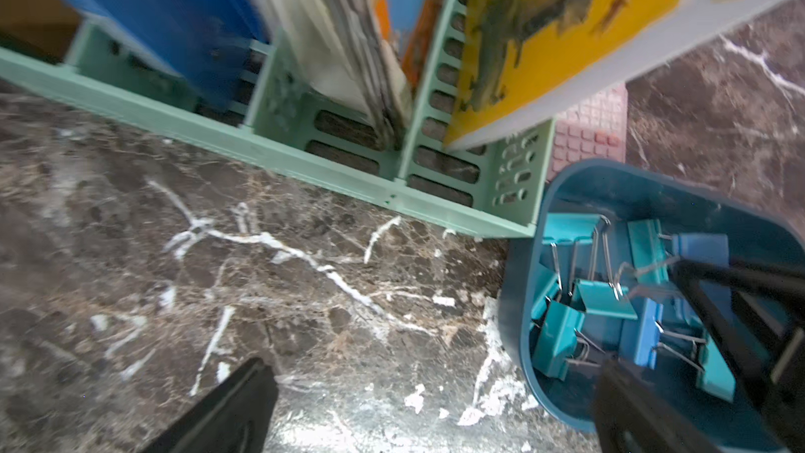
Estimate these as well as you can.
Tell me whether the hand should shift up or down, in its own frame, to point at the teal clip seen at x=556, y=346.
down

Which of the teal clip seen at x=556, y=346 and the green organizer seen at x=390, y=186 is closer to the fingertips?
the green organizer

